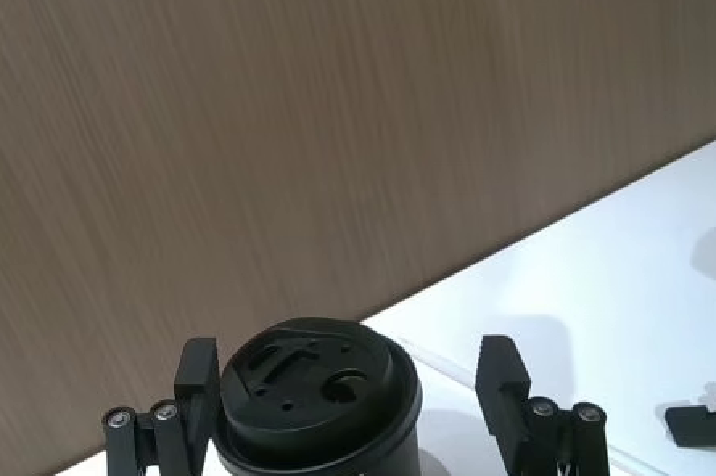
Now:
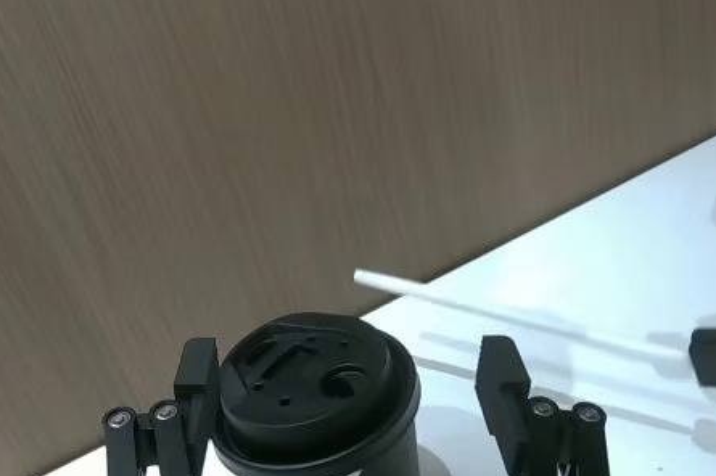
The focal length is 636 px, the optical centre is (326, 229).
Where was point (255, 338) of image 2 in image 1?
[257, 343]
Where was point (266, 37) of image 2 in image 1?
[268, 42]
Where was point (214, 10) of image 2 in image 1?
[217, 15]
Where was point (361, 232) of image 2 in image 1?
[362, 235]
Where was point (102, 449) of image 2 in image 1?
[103, 452]
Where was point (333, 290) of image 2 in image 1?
[336, 294]
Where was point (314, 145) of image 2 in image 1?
[316, 149]
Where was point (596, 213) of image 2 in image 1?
[597, 216]
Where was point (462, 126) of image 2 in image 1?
[463, 129]
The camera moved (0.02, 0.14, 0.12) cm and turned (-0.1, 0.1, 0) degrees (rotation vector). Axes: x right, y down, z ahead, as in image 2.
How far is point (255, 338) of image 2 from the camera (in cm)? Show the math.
Same point in image 1: (257, 343)
Lens distortion: small
Corrected for the turn = (257, 343) rotated by (0.1, -0.1, 0) degrees = (256, 342)
Shift in y = 342 - 338 = 4 px, too small to triangulate
Depth ≈ 28.5 cm
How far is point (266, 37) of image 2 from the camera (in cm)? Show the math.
Same point in image 1: (268, 42)
Lens distortion: small
Corrected for the turn = (268, 42) rotated by (0.1, -0.1, 0) degrees = (267, 41)
Shift in y = 41 - 37 = 4 px, too small to triangulate
Depth ≈ 39.2 cm
